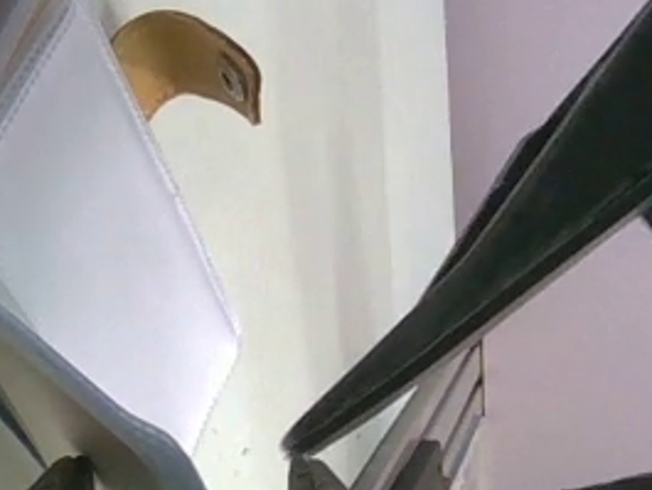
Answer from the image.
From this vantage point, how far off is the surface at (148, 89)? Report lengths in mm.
About 233 millimeters
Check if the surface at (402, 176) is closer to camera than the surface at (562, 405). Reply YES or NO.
YES
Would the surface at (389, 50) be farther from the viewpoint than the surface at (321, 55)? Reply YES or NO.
YES
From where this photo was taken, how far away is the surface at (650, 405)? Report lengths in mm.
About 736 millimeters
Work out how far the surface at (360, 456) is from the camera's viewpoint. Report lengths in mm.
About 448 millimeters
